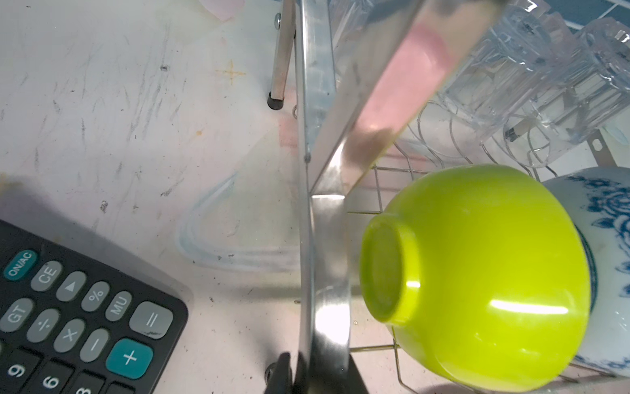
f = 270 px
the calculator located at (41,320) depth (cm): 15.1
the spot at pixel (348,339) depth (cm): 7.7
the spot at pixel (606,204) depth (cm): 14.1
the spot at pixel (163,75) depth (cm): 25.7
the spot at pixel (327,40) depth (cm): 11.6
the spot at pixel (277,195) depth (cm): 24.3
